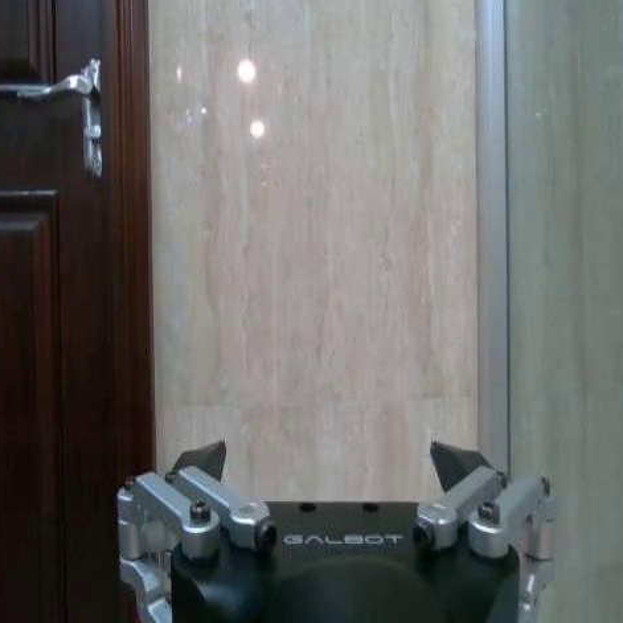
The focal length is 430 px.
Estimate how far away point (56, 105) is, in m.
0.727
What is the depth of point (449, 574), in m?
0.122
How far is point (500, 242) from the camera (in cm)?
64.4
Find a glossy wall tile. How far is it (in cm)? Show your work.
Pixel: (312, 119)
Edge pixels: (153, 244), (475, 241)
Size in pixels = √((475 - 153)² + (244 - 241)²) = 322 px
Physical size ≈ 49.6 cm
Distance from the camera = focal length · physical size / size in pixels = 430 · 49.6 / 322 = 66.2 cm
